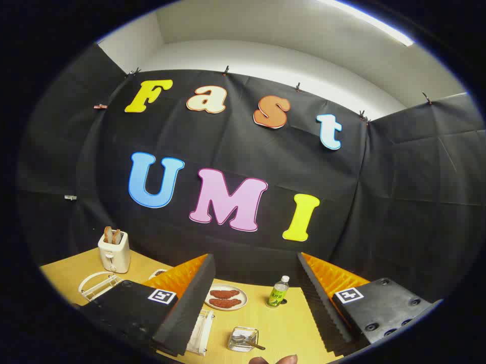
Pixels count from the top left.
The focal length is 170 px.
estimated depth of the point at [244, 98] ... 92.1 cm
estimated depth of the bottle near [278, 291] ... 48.9 cm
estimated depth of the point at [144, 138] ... 83.4 cm
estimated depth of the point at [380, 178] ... 75.6 cm
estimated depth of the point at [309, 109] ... 94.4 cm
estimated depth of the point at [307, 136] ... 91.7 cm
